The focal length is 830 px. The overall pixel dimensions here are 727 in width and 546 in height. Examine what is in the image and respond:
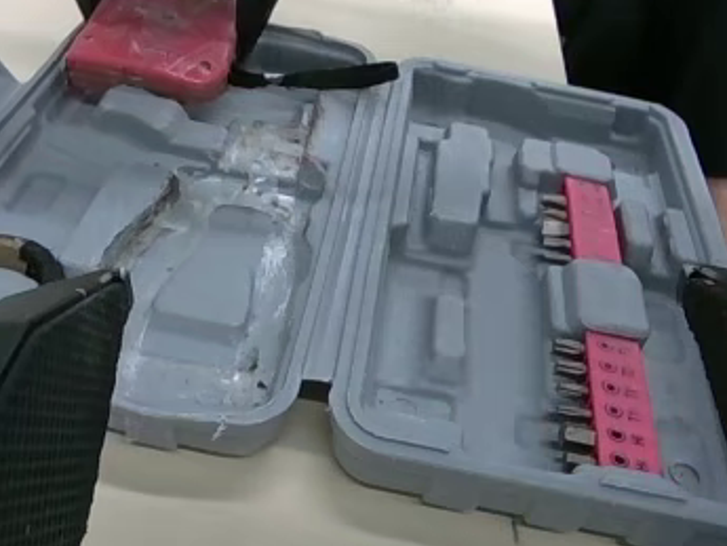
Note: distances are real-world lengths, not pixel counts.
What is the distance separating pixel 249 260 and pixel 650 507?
0.133 meters

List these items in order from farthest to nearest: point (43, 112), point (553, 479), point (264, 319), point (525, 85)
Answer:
1. point (525, 85)
2. point (43, 112)
3. point (264, 319)
4. point (553, 479)

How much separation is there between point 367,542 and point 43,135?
0.178 metres

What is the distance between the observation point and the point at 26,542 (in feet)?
0.235

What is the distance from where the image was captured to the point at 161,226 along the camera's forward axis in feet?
0.857

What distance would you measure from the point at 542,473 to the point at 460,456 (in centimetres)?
2.0

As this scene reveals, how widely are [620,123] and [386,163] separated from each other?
0.114m

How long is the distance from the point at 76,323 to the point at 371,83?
0.828 feet

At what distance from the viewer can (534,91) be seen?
0.339 m

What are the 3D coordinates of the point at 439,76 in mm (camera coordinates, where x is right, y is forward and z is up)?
(30, 337, 81)

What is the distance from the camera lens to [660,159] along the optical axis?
0.327m

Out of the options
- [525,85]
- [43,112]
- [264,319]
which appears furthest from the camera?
[525,85]

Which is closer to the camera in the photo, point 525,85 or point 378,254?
point 378,254

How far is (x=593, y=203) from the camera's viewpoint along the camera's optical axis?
0.954 feet

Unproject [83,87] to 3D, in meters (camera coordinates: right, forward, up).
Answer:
(-0.105, 0.301, 0.069)

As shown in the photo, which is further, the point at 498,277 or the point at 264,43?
the point at 264,43

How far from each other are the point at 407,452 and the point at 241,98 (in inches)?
7.03

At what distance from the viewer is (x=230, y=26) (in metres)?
0.319

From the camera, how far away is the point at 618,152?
0.339 meters

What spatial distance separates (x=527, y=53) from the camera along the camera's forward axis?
0.411m

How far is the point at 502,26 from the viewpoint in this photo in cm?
43.1

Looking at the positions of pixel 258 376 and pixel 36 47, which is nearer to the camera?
pixel 258 376

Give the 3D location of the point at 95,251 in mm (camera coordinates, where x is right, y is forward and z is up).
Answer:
(-80, 246, 6)
